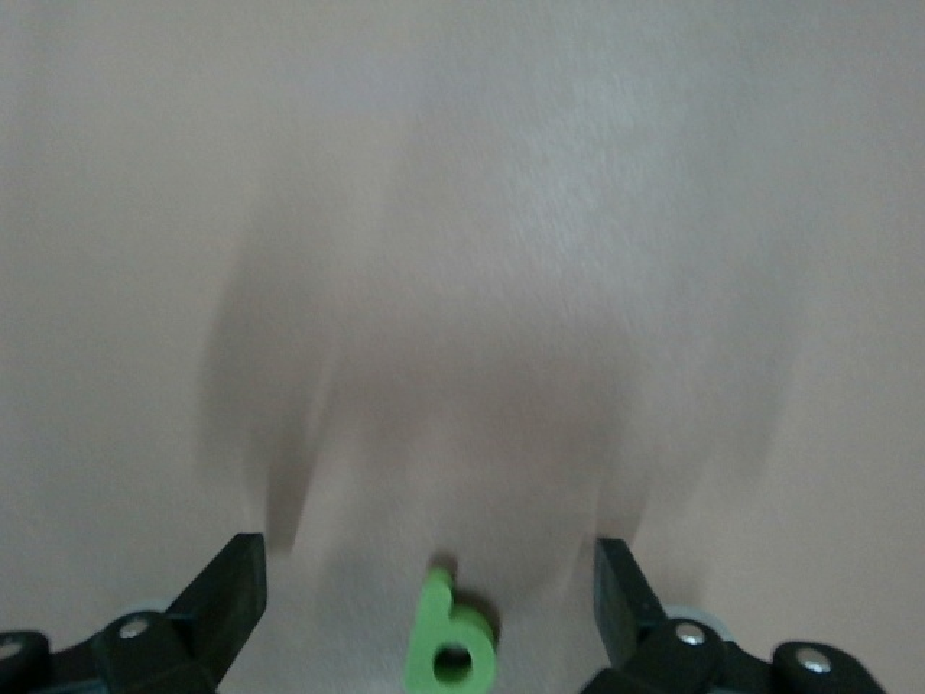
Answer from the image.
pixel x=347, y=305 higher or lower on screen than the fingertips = higher
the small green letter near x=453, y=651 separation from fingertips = 2.4 cm
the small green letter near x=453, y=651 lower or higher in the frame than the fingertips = lower
